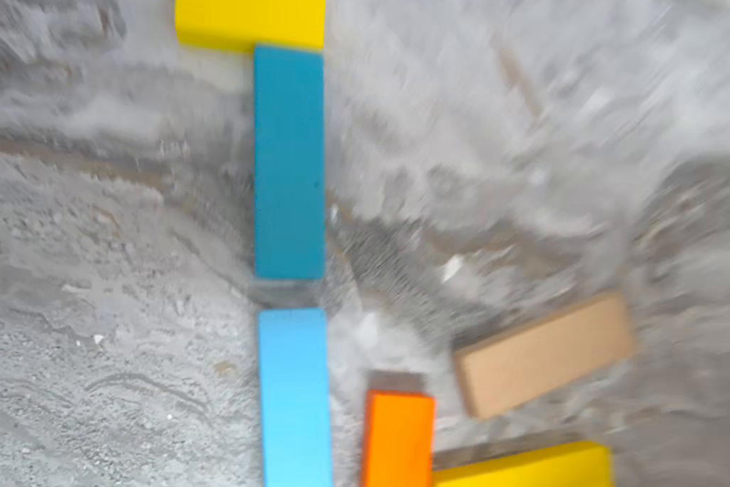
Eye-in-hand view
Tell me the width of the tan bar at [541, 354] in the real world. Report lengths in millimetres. 32 millimetres.
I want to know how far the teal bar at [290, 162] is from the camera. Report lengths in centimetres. 19.4 centimetres.
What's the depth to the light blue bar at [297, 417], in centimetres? 19.7 centimetres.
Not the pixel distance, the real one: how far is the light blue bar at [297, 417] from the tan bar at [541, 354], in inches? 4.5 inches.
